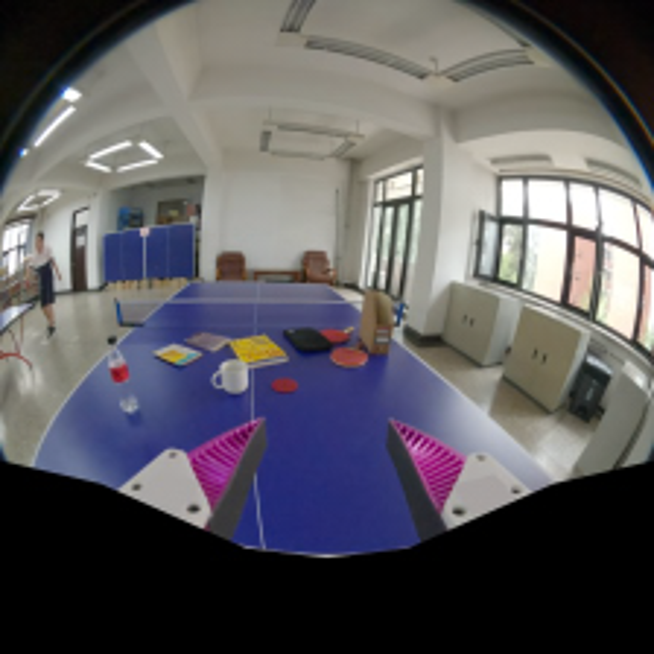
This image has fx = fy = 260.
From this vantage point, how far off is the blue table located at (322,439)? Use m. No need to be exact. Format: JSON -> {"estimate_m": 0.6}
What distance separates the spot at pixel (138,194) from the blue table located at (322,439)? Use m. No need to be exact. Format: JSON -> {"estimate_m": 9.9}
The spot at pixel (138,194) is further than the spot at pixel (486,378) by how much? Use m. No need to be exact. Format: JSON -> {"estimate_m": 3.5}
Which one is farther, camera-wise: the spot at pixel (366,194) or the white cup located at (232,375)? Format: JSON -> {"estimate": "spot at pixel (366,194)"}
